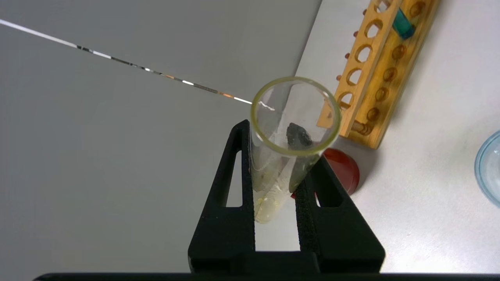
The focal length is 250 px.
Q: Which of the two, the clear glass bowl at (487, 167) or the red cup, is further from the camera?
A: the red cup
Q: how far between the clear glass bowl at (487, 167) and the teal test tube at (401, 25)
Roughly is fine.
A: around 19 centimeters
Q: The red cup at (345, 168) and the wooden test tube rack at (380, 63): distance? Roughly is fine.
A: around 16 centimeters
